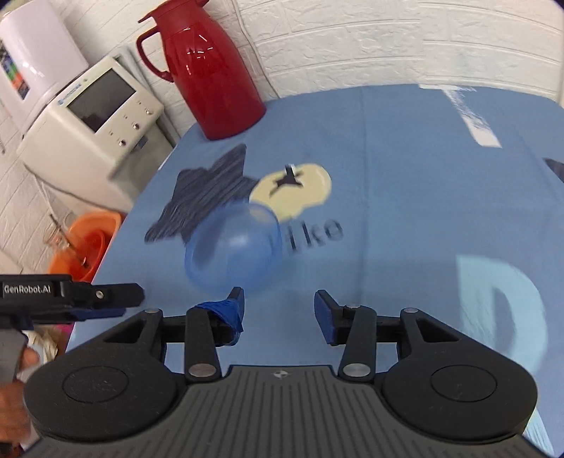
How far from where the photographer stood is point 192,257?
0.26 m

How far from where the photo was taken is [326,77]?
0.45 metres

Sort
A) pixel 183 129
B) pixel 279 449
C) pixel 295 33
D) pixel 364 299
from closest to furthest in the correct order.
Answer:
pixel 279 449 < pixel 364 299 < pixel 295 33 < pixel 183 129

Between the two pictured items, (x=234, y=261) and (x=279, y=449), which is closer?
(x=279, y=449)

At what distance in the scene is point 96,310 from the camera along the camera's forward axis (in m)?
0.14

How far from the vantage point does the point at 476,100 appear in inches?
12.69

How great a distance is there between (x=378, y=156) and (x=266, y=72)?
31.7 cm

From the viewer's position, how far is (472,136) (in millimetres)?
280

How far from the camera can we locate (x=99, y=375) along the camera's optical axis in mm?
45

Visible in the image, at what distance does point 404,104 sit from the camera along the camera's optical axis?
0.37 metres

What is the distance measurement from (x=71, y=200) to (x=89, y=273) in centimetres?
23.7

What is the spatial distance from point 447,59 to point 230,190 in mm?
462

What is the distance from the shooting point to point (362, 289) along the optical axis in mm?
220

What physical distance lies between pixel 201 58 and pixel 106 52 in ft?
1.15

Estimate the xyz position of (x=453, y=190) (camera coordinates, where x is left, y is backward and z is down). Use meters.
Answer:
(-0.192, -0.244, -0.044)

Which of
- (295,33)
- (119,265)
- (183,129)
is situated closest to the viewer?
(119,265)

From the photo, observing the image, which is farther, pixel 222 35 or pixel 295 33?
pixel 295 33

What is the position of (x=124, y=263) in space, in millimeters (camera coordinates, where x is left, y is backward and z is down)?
(242, -353, 52)

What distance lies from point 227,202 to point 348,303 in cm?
21.4

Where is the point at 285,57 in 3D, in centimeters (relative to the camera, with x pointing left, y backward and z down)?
(-0.8, -43.3, -33.6)

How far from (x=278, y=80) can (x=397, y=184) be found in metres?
0.35

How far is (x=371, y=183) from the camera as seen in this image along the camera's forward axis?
11.36 inches
